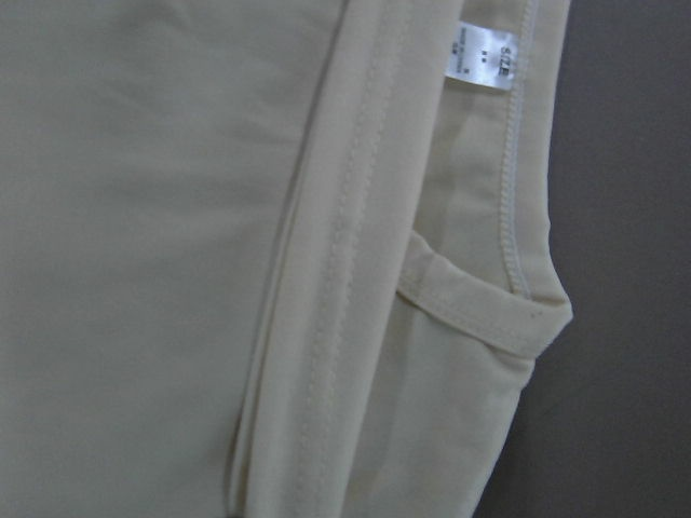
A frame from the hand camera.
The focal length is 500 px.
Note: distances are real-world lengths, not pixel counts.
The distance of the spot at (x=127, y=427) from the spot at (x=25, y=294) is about 46 millimetres.
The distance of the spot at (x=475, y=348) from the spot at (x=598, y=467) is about 61 millimetres.
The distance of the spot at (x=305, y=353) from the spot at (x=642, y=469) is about 123 millimetres.
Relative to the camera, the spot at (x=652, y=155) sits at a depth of 177 millimetres.
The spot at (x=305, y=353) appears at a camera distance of 143 millimetres.
